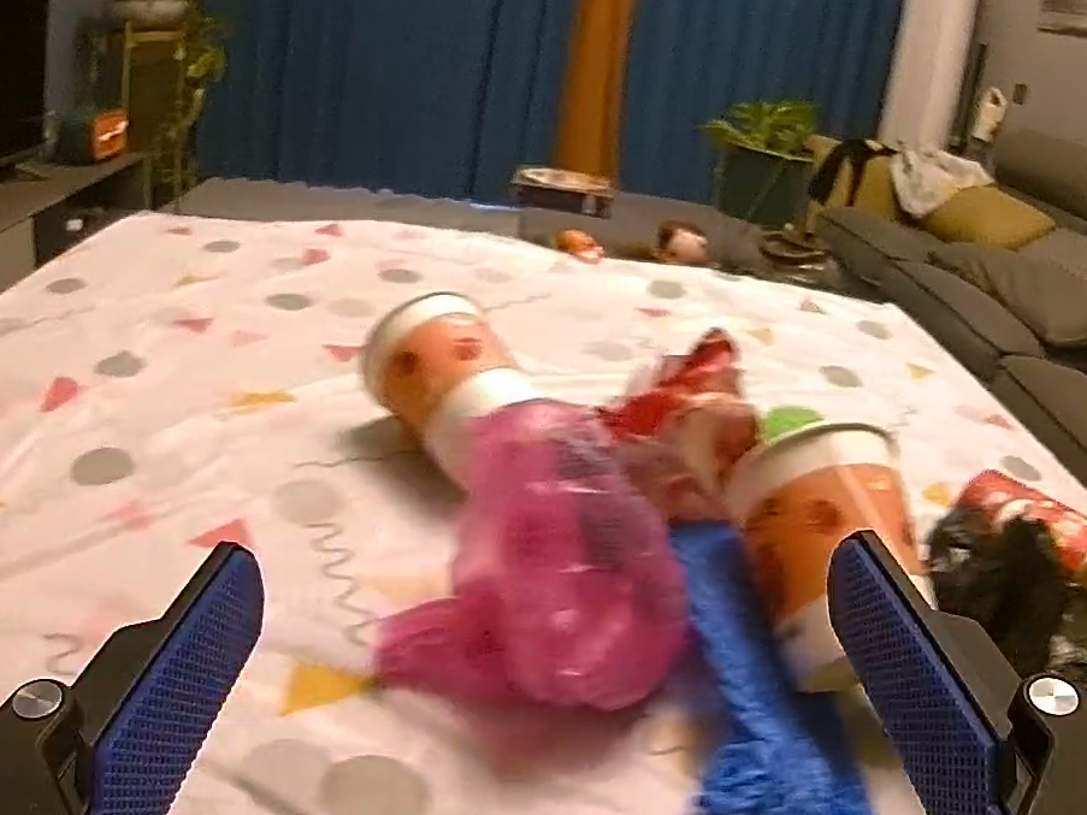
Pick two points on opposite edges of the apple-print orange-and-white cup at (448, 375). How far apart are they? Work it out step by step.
Real span ~ 5.9 cm
Endpoints: (401, 421), (494, 333)
Apparent span = sqrt((494 - 401)**2 + (421 - 333)**2) = 128 px
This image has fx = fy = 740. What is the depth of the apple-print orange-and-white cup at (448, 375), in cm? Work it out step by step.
Depth = focal length * real span / apparent span = 740 * 5.9 / 128 = 34.1 cm
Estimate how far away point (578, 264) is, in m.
0.644
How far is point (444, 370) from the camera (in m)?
0.321
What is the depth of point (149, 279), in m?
0.494
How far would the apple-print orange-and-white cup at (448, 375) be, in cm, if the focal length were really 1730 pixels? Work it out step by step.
Depth = focal length * real span / apparent span = 1730 * 5.9 / 128 = 79.7 cm
